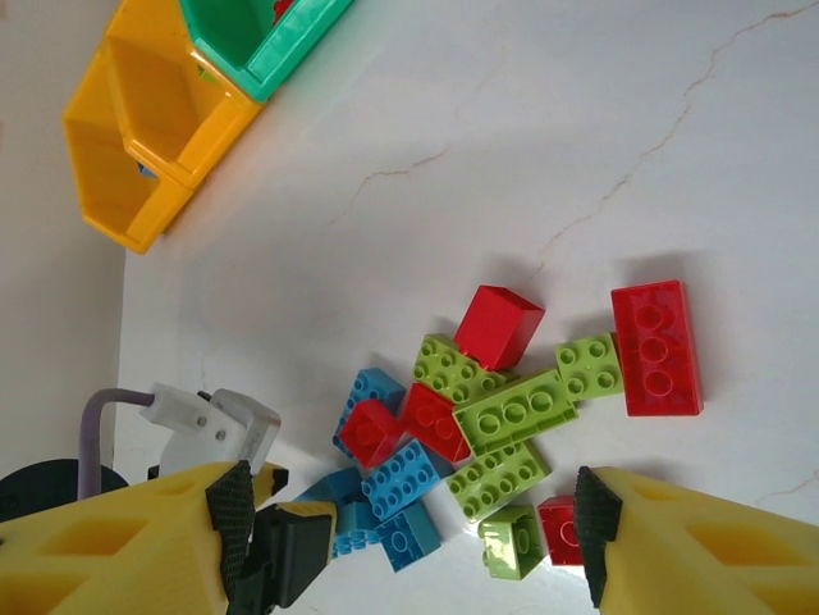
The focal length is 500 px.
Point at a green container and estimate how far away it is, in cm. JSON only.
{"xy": [257, 51], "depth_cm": 39.8}
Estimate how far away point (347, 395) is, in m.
0.40
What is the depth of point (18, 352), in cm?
61.8
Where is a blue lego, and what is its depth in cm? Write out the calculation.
Pixel: (413, 470)
Opposite edges: (388, 460), (418, 497)
Size in pixels = sqrt((418 - 388)^2 + (497 - 460)^2) = 48 px
True size ≈ 3.1 cm
Distance from the camera = focal length * true size / size in pixels = 500 * 3.1 / 48 = 32.3 cm
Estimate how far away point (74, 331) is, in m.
0.67
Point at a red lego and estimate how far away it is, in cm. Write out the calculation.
Pixel: (655, 340)
Opposite edges: (648, 285), (666, 416)
Size in pixels = sqrt((666 - 648)^2 + (416 - 285)^2) = 132 px
True size ≈ 6.4 cm
Distance from the camera = focal length * true size / size in pixels = 500 * 6.4 / 132 = 24.2 cm
